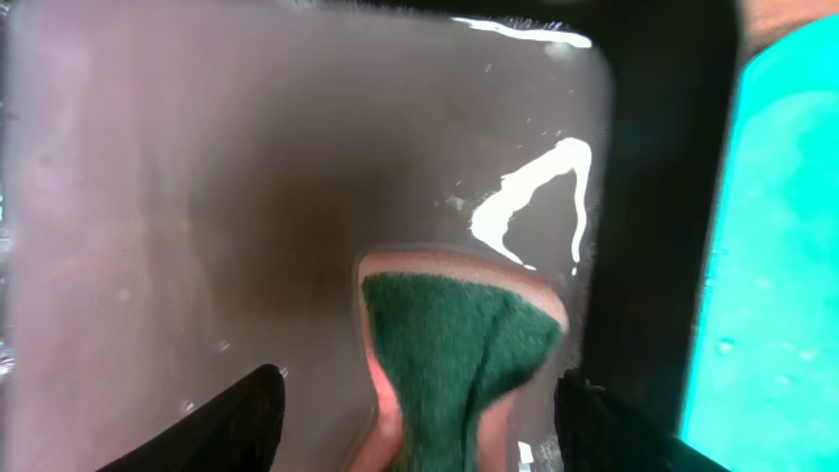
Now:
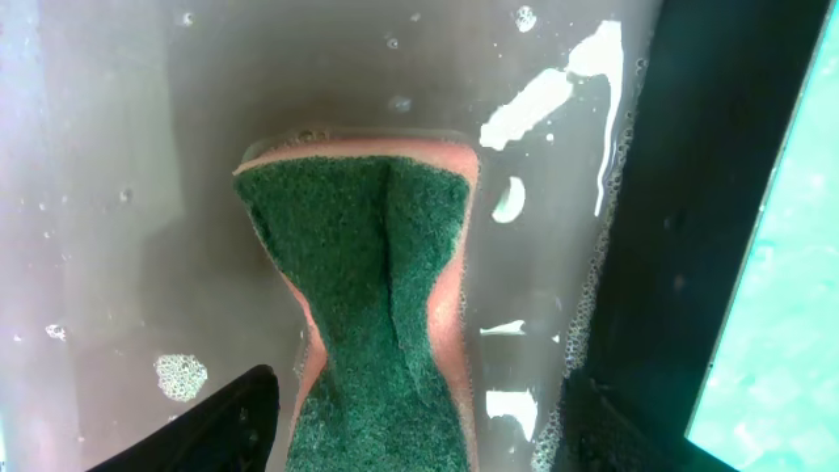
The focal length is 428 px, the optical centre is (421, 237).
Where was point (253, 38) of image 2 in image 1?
[265, 177]
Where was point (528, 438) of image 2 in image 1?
out of view
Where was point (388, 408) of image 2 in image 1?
out of view
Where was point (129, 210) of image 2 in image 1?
[147, 323]
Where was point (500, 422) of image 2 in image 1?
out of view
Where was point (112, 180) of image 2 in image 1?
[134, 297]
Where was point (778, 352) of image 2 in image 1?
[757, 445]
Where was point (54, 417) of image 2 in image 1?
out of view
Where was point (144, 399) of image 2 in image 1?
out of view
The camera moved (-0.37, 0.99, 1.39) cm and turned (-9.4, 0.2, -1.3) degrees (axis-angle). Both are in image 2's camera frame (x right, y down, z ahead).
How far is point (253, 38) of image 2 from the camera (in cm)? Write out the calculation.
In image 1: (265, 177)
Lens distortion: small
Without the rotation = (265, 177) rotated by (9.4, -0.2, 1.3) degrees = (260, 99)
Parallax in y = 99 − 38 = 61 px
Pixels from centre = 99 − 237 = -138 px
Depth = (focal length × move down − pixels from centre × move ahead) ÷ parallax = (428 × 0.99 − (-138) × 1.39) ÷ 61 = (423.72 − (-191.82)) ÷ 61 = 615.54 ÷ 61 = 10.1 cm
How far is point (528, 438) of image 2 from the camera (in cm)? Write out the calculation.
In image 1: out of view, so can't triangulate
Depth ≈ 12.8 cm
